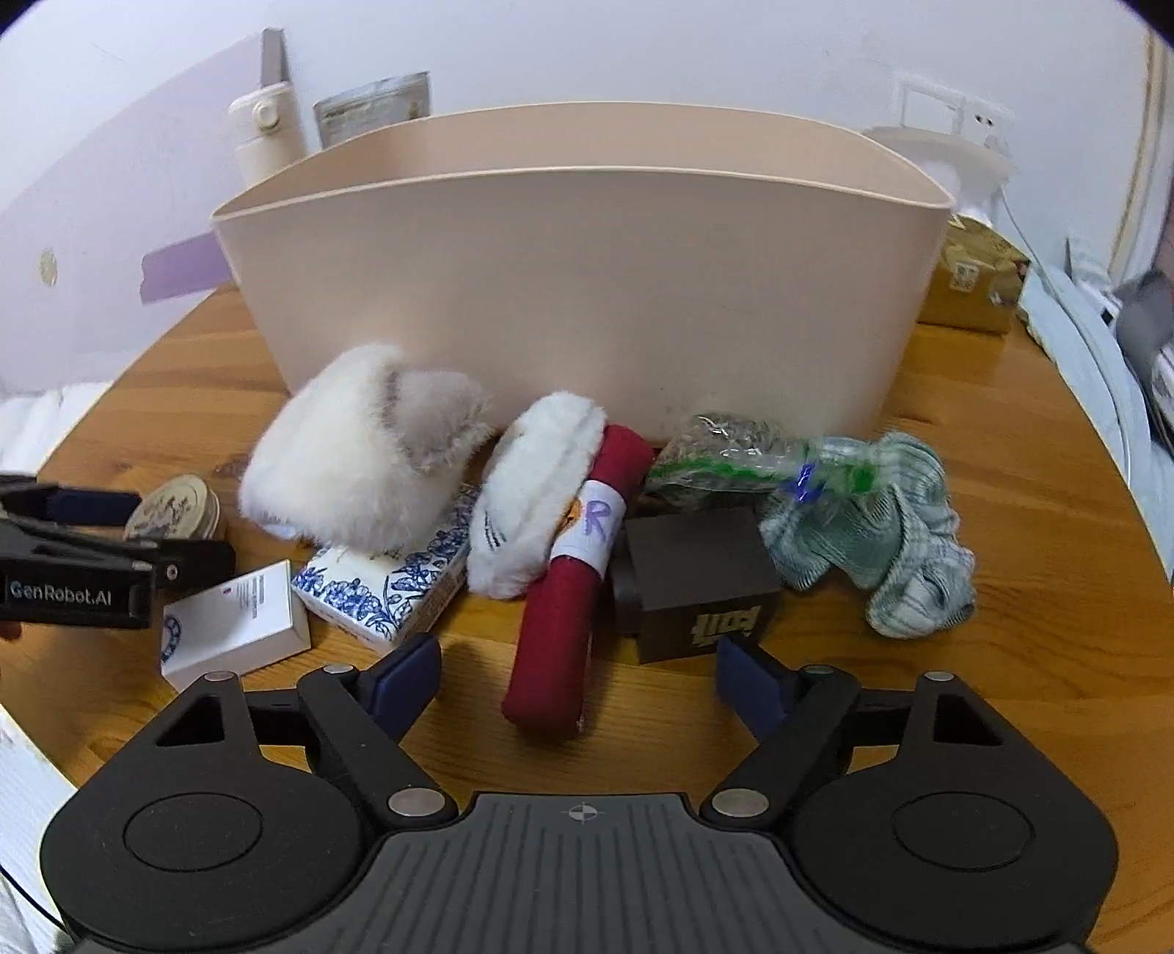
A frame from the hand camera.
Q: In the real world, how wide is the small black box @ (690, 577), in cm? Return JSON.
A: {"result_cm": 4.7}
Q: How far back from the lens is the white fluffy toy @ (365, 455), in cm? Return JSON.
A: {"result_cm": 13.7}
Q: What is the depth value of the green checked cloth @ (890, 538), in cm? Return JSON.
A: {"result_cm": 14.3}
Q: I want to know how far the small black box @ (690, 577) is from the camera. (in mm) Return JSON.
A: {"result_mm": 148}
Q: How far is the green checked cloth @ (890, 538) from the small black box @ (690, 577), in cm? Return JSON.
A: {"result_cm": 6.2}
